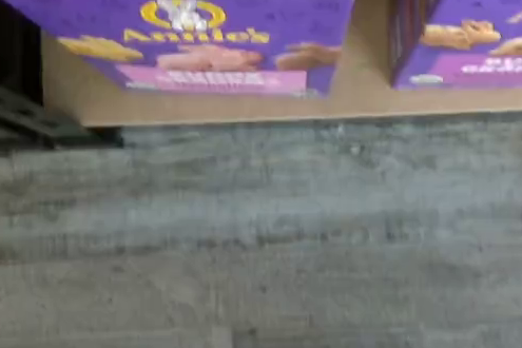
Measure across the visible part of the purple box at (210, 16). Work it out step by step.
Actual size ≈ 13.4 cm
Edge pixels: (27, 16), (349, 16)
Size in the image = 349 - 27 = 322 px
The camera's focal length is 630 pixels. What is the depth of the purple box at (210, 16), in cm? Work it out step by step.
Depth = focal length × actual size / size in the image = 630 × 13.4 / 322 = 26.2 cm
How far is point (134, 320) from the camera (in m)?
0.49
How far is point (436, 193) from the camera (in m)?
0.49
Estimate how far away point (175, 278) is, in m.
0.49
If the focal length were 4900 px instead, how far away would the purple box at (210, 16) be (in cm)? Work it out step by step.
Depth = focal length × actual size / size in the image = 4900 × 13.4 / 322 = 203.9 cm
